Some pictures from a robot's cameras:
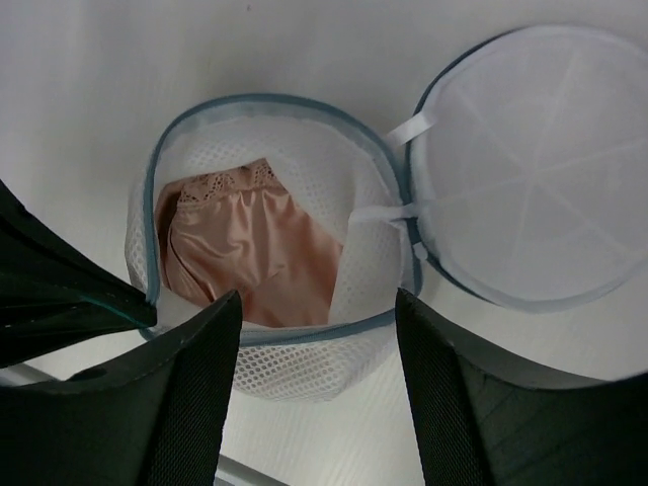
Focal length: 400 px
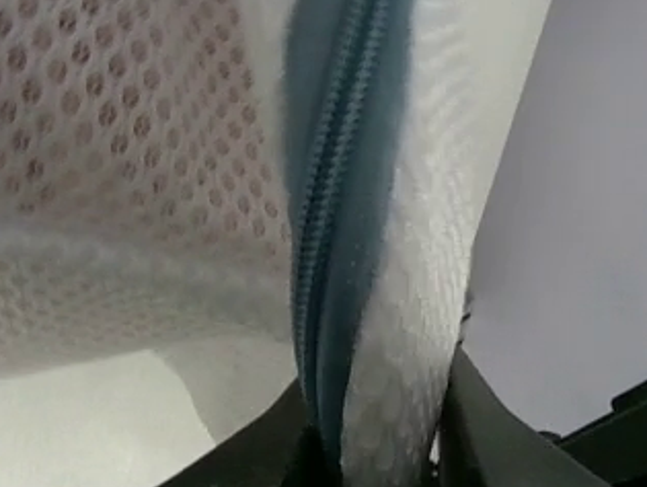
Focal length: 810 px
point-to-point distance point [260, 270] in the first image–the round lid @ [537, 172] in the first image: 182 millimeters
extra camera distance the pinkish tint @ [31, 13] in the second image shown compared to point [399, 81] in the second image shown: 59 millimeters
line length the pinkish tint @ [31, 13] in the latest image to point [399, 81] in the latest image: 92 millimeters
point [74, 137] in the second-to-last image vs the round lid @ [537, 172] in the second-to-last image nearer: the round lid @ [537, 172] in the second-to-last image
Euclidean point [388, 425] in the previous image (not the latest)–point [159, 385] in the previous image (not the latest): 267 millimeters
